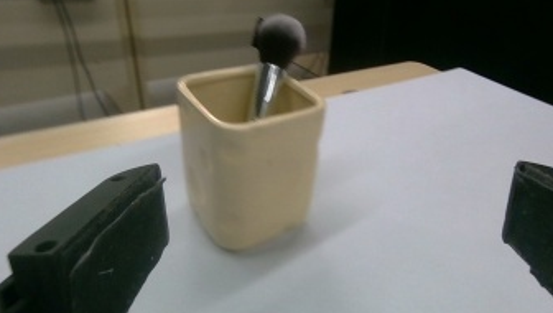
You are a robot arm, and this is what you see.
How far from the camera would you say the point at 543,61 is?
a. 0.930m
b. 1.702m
a
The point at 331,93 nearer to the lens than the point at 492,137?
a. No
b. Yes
a
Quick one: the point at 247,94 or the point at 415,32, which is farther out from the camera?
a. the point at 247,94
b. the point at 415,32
b
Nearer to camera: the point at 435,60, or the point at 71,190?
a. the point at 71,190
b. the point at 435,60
a
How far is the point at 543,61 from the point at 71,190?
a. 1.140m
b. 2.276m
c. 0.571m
a
